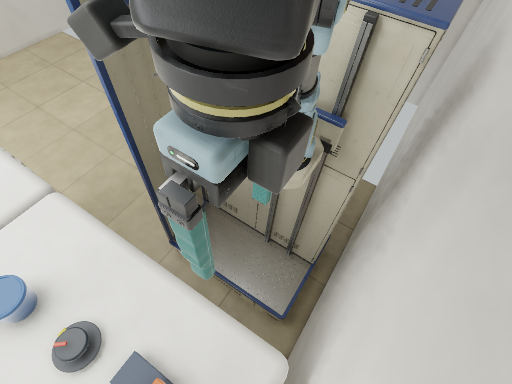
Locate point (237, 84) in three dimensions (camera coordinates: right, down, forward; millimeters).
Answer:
(-7, -39, 106)

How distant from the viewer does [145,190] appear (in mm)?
2062

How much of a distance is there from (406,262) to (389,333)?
0.135 m

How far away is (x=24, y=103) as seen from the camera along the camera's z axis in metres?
2.508

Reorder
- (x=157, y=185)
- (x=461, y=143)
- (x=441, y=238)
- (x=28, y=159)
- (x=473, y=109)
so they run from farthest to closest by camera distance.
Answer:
(x=28, y=159) → (x=157, y=185) → (x=473, y=109) → (x=461, y=143) → (x=441, y=238)

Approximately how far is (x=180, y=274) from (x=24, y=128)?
1819mm

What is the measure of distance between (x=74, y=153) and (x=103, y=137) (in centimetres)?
24.1

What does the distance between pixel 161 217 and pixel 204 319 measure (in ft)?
2.745

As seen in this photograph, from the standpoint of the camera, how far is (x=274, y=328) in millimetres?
1592

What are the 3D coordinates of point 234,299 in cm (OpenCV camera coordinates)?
(-12.2, 61.0, 166.8)

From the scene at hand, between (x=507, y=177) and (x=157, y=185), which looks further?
(x=157, y=185)

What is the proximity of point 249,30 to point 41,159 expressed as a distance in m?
2.615

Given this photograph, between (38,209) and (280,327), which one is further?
(280,327)

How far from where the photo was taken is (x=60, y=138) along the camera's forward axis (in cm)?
230.0

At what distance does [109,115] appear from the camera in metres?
2.479

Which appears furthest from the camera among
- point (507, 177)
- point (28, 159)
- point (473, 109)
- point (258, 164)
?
point (28, 159)

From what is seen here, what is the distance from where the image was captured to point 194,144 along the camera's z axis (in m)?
0.131

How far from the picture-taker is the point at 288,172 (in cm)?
15.7

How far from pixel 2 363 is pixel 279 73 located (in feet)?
2.892

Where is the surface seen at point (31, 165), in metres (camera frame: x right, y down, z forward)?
(-1.630, -0.192, 2.134)

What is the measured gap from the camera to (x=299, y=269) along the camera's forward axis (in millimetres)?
1624

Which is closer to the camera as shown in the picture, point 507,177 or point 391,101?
point 507,177

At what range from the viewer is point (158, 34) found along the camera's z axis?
10.5cm
